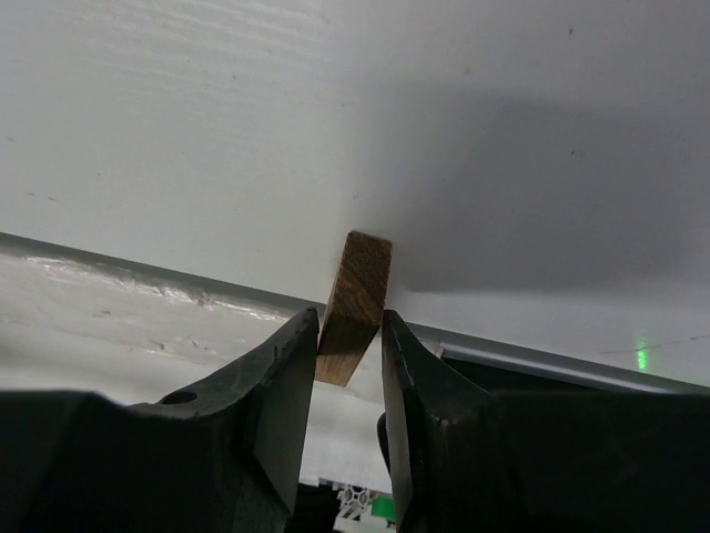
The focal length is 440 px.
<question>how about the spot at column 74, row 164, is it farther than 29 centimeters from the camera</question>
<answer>Nope.</answer>
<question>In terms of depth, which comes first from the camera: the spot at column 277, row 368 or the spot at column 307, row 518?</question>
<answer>The spot at column 277, row 368.</answer>
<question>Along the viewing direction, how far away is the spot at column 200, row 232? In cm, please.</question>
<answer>15.2 centimeters.</answer>
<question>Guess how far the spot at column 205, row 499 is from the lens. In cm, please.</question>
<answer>6.0 centimeters.</answer>
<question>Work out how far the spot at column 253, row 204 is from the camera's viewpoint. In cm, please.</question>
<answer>13.4 centimeters.</answer>
